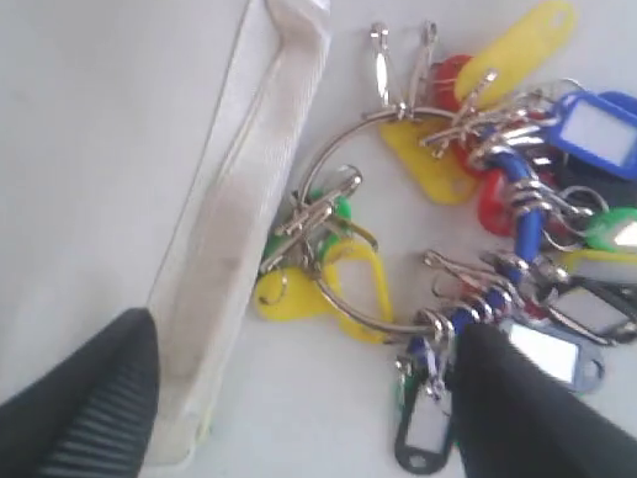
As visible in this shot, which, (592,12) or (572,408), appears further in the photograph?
(592,12)

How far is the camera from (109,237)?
0.18 metres

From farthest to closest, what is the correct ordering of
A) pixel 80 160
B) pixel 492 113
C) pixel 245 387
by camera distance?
pixel 245 387, pixel 492 113, pixel 80 160

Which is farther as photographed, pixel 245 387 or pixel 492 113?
pixel 245 387

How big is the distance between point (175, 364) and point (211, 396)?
2.8 centimetres

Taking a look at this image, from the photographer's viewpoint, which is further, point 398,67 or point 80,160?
point 398,67

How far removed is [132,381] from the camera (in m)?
0.10

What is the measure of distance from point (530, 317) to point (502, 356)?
142 millimetres

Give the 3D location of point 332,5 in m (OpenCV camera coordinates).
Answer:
(0.005, -0.087, 0.222)

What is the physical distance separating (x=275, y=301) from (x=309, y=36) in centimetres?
10.2

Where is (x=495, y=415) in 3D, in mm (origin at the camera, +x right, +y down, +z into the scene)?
(28, 28, 100)

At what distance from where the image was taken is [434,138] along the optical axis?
0.22m

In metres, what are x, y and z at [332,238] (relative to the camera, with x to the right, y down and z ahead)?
(0.005, 0.000, 0.227)

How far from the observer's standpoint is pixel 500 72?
0.21 meters

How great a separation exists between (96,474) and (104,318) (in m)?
0.11

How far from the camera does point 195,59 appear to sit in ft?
0.58

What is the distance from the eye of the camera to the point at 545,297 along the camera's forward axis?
0.744 feet

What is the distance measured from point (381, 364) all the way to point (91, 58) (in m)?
0.16

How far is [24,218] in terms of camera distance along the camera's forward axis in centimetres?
17.1

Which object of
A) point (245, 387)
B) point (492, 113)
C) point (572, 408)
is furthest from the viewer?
point (245, 387)

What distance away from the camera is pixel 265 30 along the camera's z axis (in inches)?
7.45

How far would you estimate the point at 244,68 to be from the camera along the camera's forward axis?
18.8cm

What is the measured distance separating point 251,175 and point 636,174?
0.457 ft
